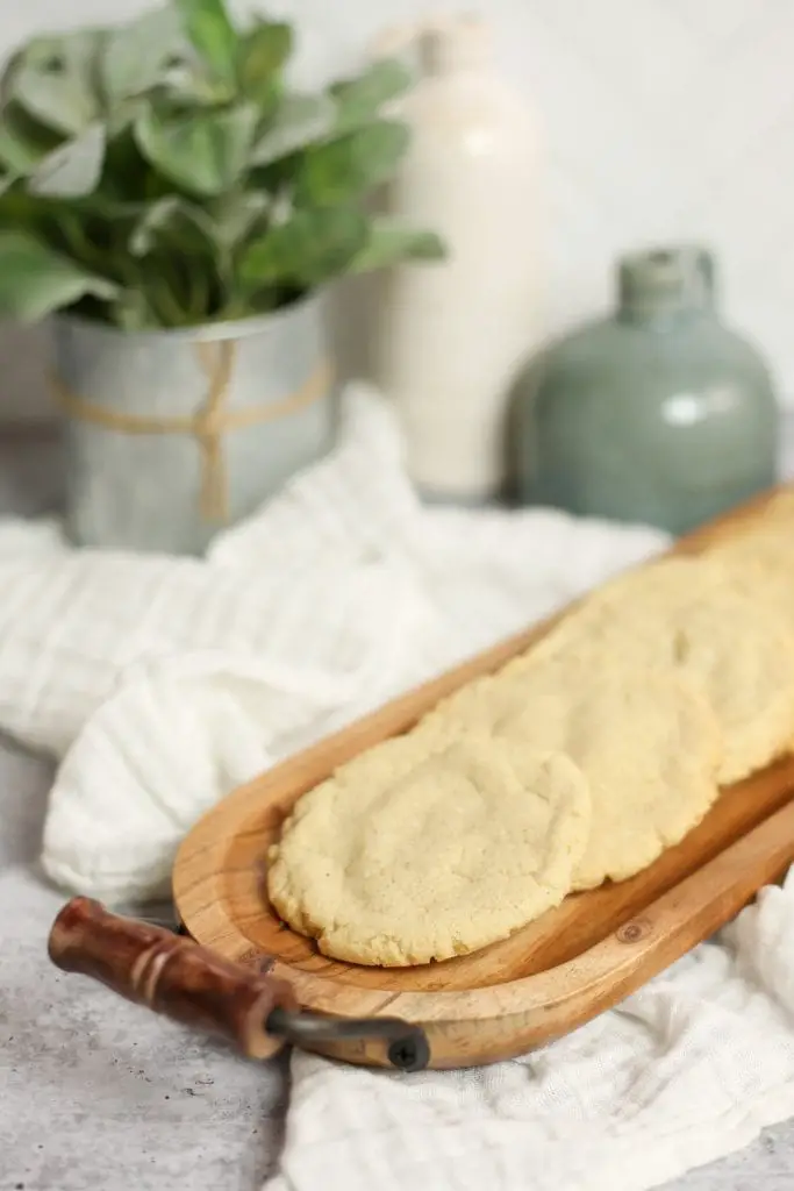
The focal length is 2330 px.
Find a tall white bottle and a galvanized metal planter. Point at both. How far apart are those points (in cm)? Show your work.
Tall white bottle: at (478, 278), depth ≈ 118.9 cm
Galvanized metal planter: at (187, 423), depth ≈ 108.5 cm
Difference in the image plane ≈ 16.1 cm
Depth difference = 118.9 - 108.5 = 10.4 cm
Distance = √(difference in the image plane² + depth difference²) = √(16.1² + 10.4²) = 19.2 cm
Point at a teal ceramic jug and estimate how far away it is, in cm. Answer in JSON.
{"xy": [648, 405], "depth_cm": 113.3}
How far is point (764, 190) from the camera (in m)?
1.27
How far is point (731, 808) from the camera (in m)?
0.94
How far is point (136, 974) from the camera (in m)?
0.80
